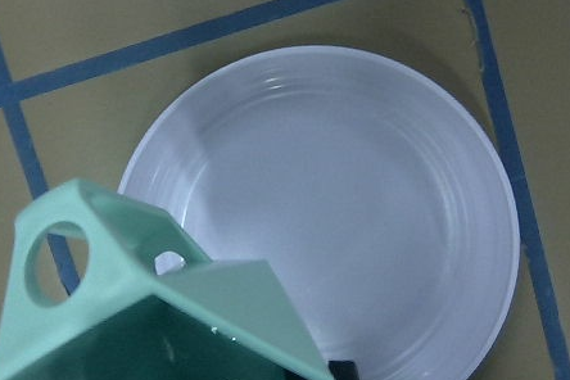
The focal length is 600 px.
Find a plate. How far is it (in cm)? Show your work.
Pixel: (324, 162)
Opposite edges: (209, 76), (497, 333)
Span in the image = sqrt((497 - 209)^2 + (333 - 76)^2) = 386 px
Real span ≈ 19.1 cm
Depth = focal length * real span / span in the image = 600 * 19.1 / 386 = 29.7 cm
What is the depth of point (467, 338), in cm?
31.0
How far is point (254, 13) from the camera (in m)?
0.303
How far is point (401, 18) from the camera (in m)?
0.300
